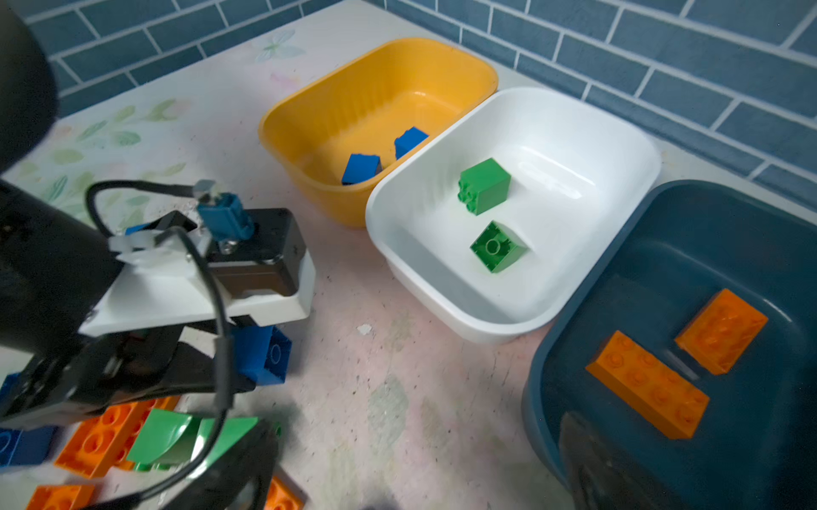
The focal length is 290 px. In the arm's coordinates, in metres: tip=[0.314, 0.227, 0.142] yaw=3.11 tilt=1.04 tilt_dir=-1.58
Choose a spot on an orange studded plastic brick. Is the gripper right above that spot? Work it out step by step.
Orange studded plastic brick: at (89, 455)
Going straight down, the gripper lands at: (421, 448)
Offset right in the picture ~ -0.224 m
Offset up in the picture ~ -0.003 m
Picture right, in the arm's axes = (cos(yaw), sin(yaw)) = (cos(3.11), sin(3.11)) = (-1.000, 0.032)
Picture up, in the arm's axes = (-sin(yaw), cos(yaw)) = (-0.032, -1.000)
Move = offset right * picture right + offset up * picture up = -0.224 * (-1.000, 0.032) + (-0.003) * (-0.032, -1.000) = (0.224, -0.004) m
Goal = tip + move = (0.314, 0.227) + (0.224, -0.004) = (0.538, 0.223) m
Length of the move = sqrt(0.224**2 + (-0.004)**2) = 0.224 m
Lined up (within 0.02 m)? 0.224 >= 0.02, so no
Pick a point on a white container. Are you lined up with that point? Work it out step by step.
White container: at (580, 160)
Going straight down, the gripper lands at: (421, 448)
Offset right in the picture ~ 0.174 m
Offset up in the picture ~ 0.243 m
Picture right, in the arm's axes = (cos(yaw), sin(yaw)) = (cos(3.11), sin(3.11)) = (-1.000, 0.032)
Picture up, in the arm's axes = (-sin(yaw), cos(yaw)) = (-0.032, -1.000)
Move = offset right * picture right + offset up * picture up = 0.174 * (-1.000, 0.032) + 0.243 * (-0.032, -1.000) = (-0.182, -0.237) m
Goal = tip + move = (0.314, 0.227) + (-0.182, -0.237) = (0.132, -0.010) m
Length of the move = sqrt((-0.182)**2 + (-0.237)**2) = 0.299 m
Lined up (within 0.02 m)? 0.299 >= 0.02, so no
